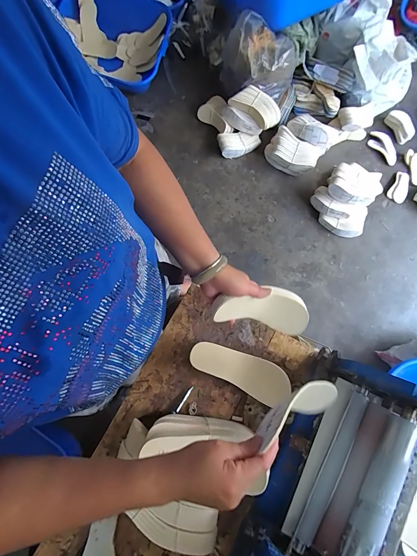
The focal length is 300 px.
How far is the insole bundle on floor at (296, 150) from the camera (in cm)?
154.6
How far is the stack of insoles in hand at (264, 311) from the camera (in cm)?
58.4
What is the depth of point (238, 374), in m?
0.632
